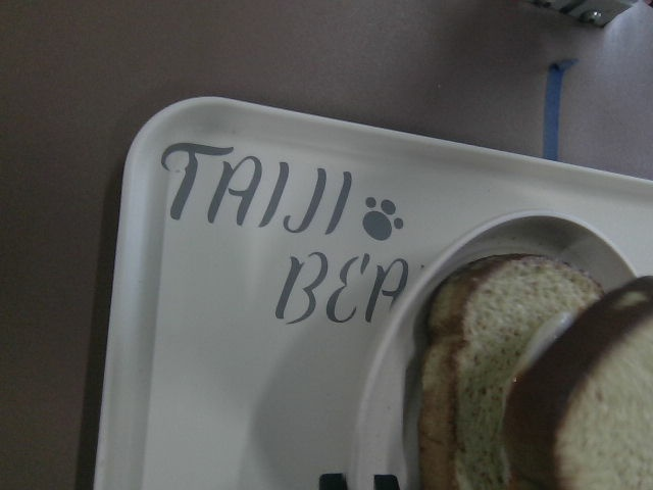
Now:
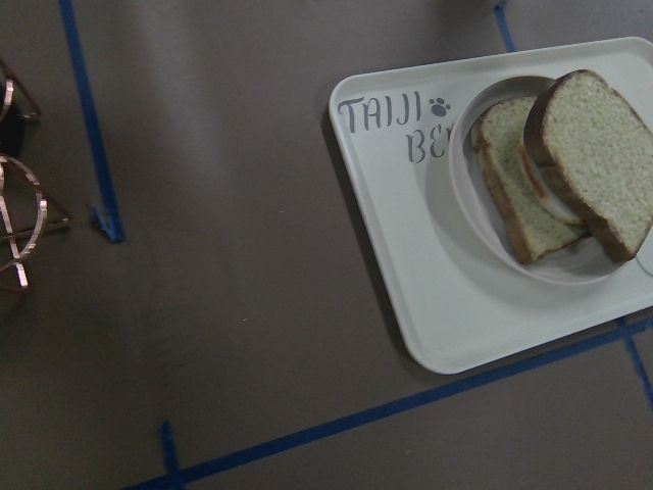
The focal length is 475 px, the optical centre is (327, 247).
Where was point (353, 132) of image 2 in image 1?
[176, 216]
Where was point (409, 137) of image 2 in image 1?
[296, 263]
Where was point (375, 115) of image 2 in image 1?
[243, 196]
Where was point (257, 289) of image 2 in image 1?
out of view
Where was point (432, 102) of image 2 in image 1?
[370, 204]
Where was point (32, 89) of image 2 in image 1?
out of view
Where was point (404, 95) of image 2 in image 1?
[321, 172]
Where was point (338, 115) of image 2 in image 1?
[154, 169]
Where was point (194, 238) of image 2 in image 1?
out of view
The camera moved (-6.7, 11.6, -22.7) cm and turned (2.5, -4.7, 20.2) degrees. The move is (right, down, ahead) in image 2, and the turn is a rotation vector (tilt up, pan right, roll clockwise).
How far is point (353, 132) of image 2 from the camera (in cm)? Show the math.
Same point in image 1: (176, 216)
Lens distortion: small
With the camera's turn undone = (176, 216) rotated by (-2.5, 4.7, -20.2) degrees = (219, 283)
Shift in y = 283 - 132 = 151 px
Pixels from centre = 283 - 247 = 36 px
Depth = (focal length * move down - pixels from centre * move ahead) / shift = (475 * 11.6 - 36 * (-22.7)) / 151 = (5510 - (-817.2)) / 151 = 6327.2 / 151 = 41.9 cm
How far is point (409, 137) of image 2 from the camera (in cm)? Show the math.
Same point in image 1: (296, 263)
Lens distortion: small
With the camera's turn undone = (296, 263) rotated by (-2.5, 4.7, -20.2) degrees = (345, 286)
Shift in y = 286 - 137 = 149 px
Pixels from centre = 286 - 247 = 39 px
Depth = (focal length * move down - pixels from centre * move ahead) / shift = (475 * 11.6 - 39 * (-22.7)) / 149 = (5510 - (-885.3)) / 149 = 6395.3 / 149 = 42.9 cm
